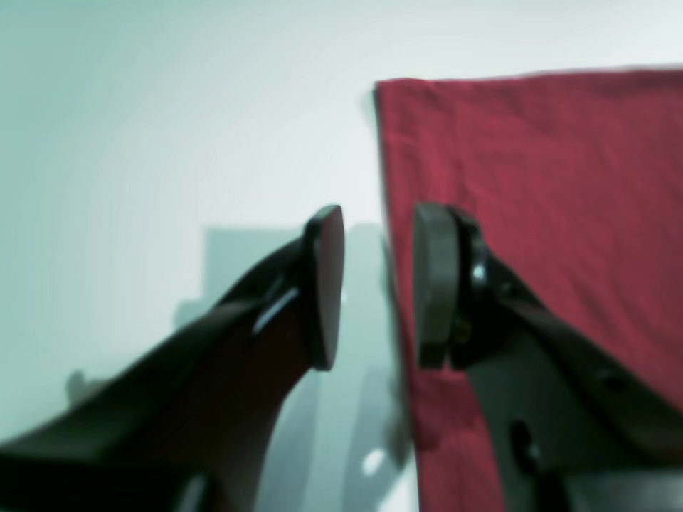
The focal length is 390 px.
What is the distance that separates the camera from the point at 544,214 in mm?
169

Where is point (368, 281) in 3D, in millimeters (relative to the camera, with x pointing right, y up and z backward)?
(12, -11, -166)

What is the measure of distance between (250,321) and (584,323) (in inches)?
5.60

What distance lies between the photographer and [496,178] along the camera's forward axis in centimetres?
17.8

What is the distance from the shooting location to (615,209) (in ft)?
0.545

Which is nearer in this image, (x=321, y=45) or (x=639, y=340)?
(x=639, y=340)

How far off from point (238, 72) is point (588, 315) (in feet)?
0.664

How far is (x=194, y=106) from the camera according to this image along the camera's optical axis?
0.653ft

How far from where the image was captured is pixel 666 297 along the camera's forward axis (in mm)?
152

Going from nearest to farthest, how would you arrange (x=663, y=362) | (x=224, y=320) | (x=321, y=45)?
(x=224, y=320)
(x=663, y=362)
(x=321, y=45)

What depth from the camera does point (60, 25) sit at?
224mm

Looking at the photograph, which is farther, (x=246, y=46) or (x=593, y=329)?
(x=246, y=46)

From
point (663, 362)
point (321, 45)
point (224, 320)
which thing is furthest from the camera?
point (321, 45)

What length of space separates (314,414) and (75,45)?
0.734 feet

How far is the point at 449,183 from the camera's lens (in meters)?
0.178

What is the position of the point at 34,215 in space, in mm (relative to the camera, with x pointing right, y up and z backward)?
(-136, 18, -190)

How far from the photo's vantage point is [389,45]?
0.202m

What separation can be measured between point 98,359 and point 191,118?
115 mm

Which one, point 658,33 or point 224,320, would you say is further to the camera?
point 658,33

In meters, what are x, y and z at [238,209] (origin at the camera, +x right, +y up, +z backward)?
(-0.045, 0.021, -0.181)

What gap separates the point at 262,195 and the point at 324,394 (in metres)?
0.092

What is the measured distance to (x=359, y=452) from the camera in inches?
5.76

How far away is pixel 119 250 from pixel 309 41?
0.454 feet
